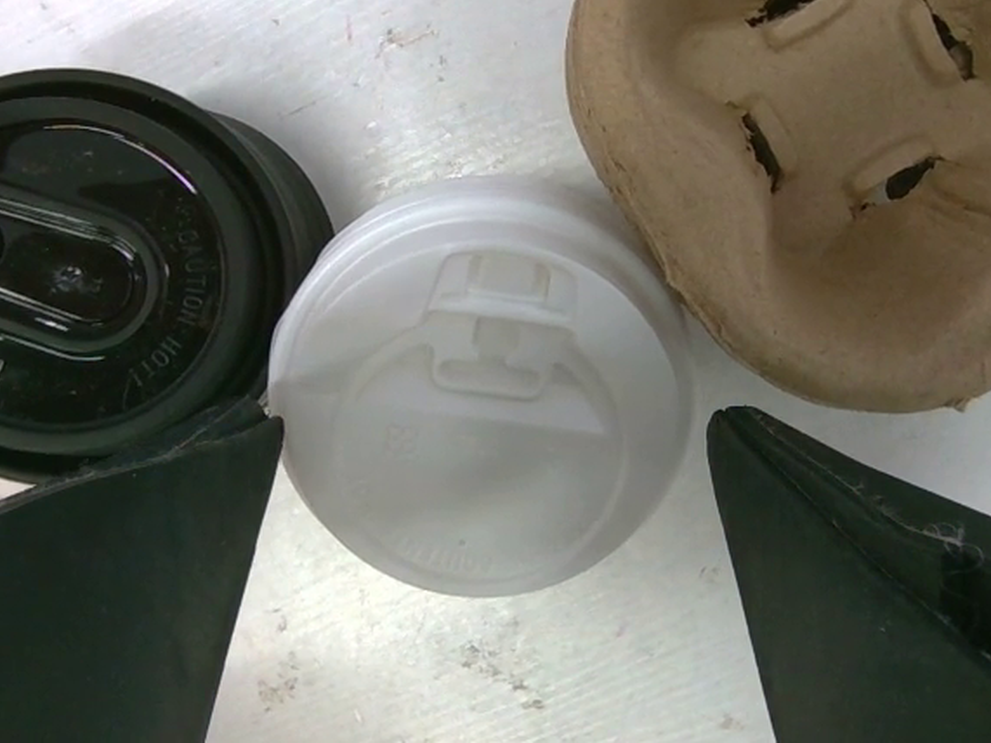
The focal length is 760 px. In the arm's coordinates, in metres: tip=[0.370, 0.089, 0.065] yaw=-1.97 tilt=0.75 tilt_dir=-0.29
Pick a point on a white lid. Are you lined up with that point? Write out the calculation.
White lid: pixel (481, 391)
Where the gripper would land if lowered straight down: (489, 416)
Gap right in the picture ~ -0.001 m
Gap up in the picture ~ 0.005 m
Picture right, in the arm's axes = (cos(yaw), sin(yaw)) = (cos(-1.97), sin(-1.97)) = (-0.389, -0.921)
Picture up, in the arm's axes = (-sin(yaw), cos(yaw)) = (0.921, -0.389)
Move = gap right * picture right + gap up * picture up = -0.001 * (-0.389, -0.921) + 0.005 * (0.921, -0.389) = (0.005, -0.001) m
Target = tip + move = (0.370, 0.089) + (0.005, -0.001) = (0.375, 0.088) m
Distance to move = sqrt(0.005**2 + (-0.001)**2) = 0.005 m
Lined up (within 0.02 m)? 0.005 < 0.02, so yes
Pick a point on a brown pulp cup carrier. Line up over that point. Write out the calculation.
Brown pulp cup carrier: pixel (912, 99)
Where the gripper would land if lowered straight down: (489, 416)
Gap right in the picture ~ 0.088 m
Gap up in the picture ~ 0.064 m
Picture right, in the arm's axes = (cos(yaw), sin(yaw)) = (cos(-1.97), sin(-1.97)) = (-0.389, -0.921)
Picture up, in the arm's axes = (-sin(yaw), cos(yaw)) = (0.921, -0.389)
Move = gap right * picture right + gap up * picture up = 0.088 * (-0.389, -0.921) + 0.064 * (0.921, -0.389) = (0.025, -0.106) m
Target = tip + move = (0.370, 0.089) + (0.025, -0.106) = (0.395, -0.017) m
Distance to move = sqrt(0.025**2 + (-0.106)**2) = 0.109 m
Lined up already (within 0.02 m)? 0.109 >= 0.02, so no
